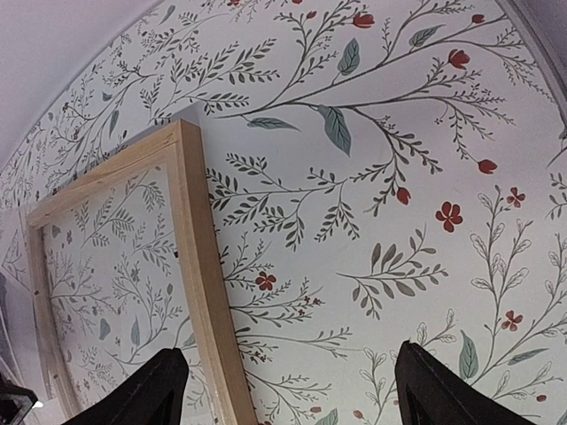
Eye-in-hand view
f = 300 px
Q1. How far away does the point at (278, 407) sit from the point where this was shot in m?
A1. 0.195

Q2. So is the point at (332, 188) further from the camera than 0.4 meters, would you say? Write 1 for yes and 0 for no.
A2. 0

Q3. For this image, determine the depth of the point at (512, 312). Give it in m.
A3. 0.141

